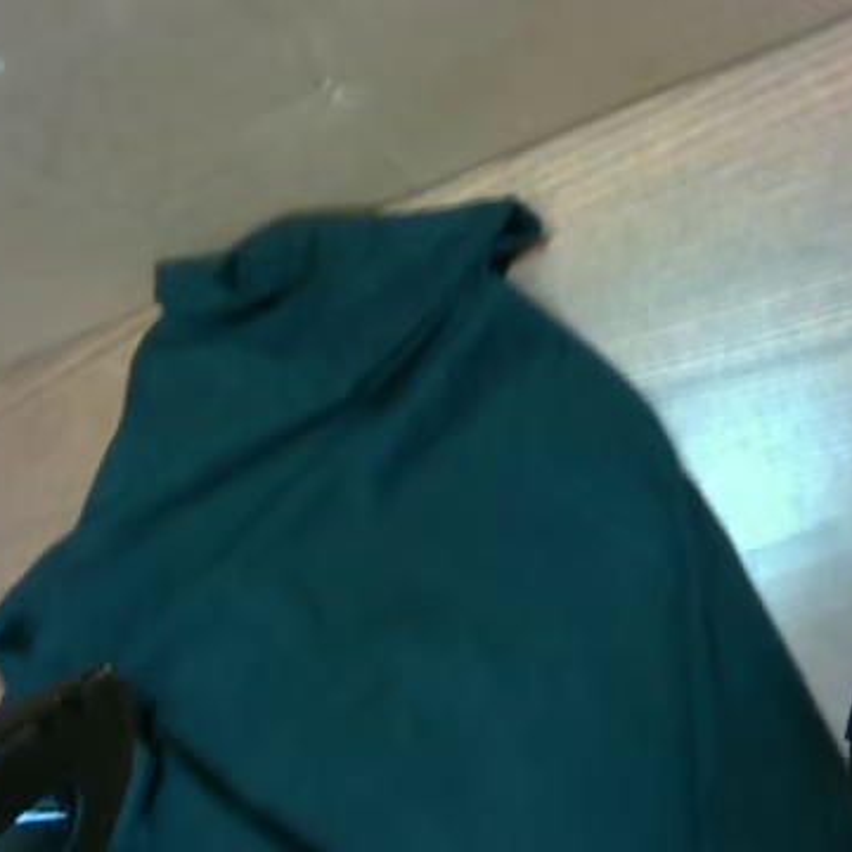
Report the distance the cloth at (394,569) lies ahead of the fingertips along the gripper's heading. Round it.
about 29 cm
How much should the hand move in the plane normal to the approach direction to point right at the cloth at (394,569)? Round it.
left 6 cm and down 19 cm
